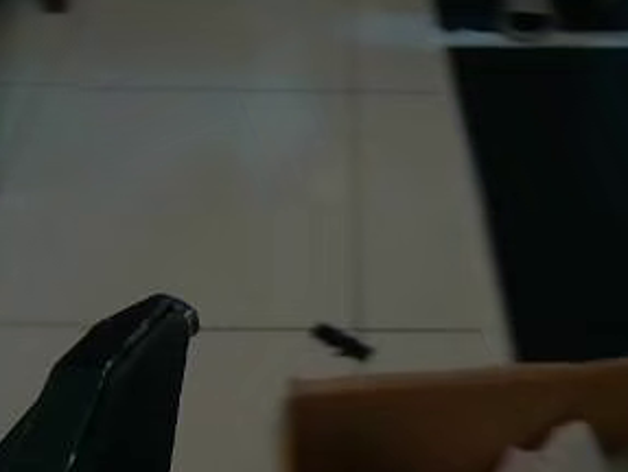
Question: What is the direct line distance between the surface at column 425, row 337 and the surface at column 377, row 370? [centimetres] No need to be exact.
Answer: 8

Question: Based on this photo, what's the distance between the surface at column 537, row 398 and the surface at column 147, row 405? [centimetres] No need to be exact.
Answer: 80

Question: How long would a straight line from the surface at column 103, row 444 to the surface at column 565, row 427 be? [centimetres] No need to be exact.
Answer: 85

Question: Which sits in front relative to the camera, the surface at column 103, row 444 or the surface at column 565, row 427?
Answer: surface at column 103, row 444

